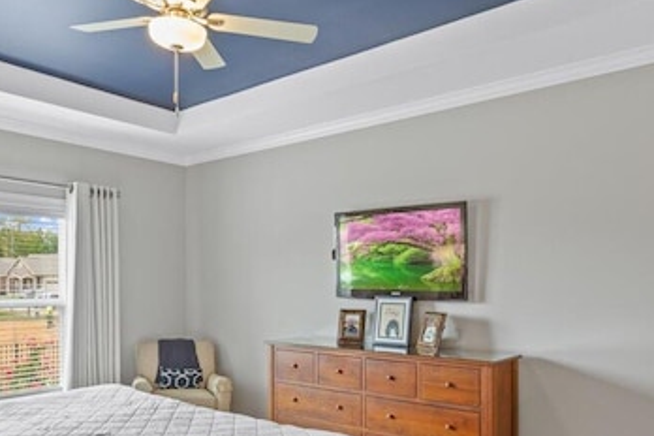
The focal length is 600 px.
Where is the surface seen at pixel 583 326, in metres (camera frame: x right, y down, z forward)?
(1.41, 0.61, 3.42)

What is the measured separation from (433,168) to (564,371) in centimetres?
148

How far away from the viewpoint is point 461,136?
3944 mm

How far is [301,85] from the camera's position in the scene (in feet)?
13.2

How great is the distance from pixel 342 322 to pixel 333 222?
0.80 metres

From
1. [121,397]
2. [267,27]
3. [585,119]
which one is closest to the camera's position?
[267,27]

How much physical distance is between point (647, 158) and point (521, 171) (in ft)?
2.13

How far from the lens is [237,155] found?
16.9 feet

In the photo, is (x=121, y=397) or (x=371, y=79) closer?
(x=121, y=397)

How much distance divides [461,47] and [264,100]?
1409mm

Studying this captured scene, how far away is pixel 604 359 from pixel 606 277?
1.47 feet

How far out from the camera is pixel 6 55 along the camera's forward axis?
3.48m

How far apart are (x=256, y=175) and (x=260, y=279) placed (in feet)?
2.84

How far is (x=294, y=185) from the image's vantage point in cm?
477

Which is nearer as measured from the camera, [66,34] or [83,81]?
[66,34]

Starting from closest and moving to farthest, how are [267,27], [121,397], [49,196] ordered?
[267,27]
[121,397]
[49,196]

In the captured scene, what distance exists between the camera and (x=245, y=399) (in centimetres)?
497

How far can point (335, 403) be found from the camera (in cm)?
384

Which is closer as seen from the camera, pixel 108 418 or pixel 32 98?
pixel 108 418

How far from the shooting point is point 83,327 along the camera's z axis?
4409 millimetres

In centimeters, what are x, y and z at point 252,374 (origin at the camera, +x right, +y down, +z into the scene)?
(-63, 133, 495)

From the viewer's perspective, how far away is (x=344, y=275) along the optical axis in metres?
4.33

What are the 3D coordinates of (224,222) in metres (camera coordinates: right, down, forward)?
(-0.91, 0.05, 5.22)
